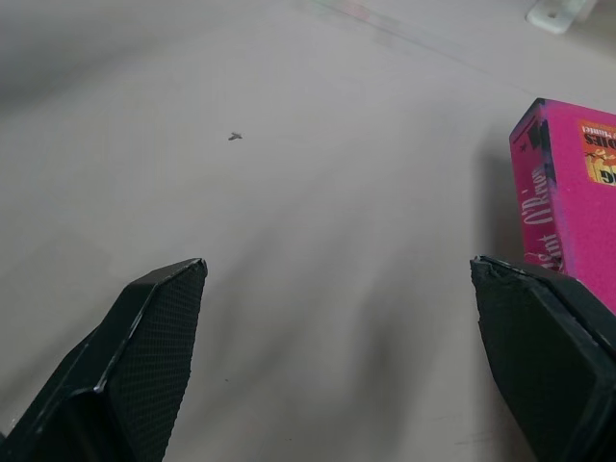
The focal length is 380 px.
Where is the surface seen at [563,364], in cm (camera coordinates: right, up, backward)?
(4.4, -2.2, -6.3)

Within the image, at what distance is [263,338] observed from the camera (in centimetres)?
15.5

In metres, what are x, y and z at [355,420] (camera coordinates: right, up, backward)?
(0.021, -0.072, -0.143)

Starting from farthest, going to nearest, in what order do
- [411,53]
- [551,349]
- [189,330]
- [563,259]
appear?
[411,53] > [563,259] > [189,330] > [551,349]

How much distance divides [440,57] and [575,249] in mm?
243

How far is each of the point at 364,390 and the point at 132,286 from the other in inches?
4.26

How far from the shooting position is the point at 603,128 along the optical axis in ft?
0.658

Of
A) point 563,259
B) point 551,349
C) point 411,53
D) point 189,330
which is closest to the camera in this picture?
point 551,349

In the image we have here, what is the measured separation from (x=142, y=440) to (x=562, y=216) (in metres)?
0.177

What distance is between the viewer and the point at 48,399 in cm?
5.6

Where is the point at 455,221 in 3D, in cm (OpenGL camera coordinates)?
(8.7, 0.5, -21.2)

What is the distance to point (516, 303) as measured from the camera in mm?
77

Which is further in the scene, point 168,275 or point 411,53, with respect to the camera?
point 411,53

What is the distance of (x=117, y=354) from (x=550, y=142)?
0.697ft

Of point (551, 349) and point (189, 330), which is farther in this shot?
point (189, 330)

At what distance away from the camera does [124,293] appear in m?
0.074

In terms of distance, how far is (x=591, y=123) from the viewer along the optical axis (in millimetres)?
202

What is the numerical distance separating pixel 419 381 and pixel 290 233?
0.295 ft

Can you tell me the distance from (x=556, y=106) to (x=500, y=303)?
177 mm

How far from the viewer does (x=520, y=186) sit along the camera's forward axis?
19.9cm

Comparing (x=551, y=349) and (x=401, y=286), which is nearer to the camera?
(x=551, y=349)

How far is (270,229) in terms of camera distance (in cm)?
19.2

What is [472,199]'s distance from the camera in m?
0.224
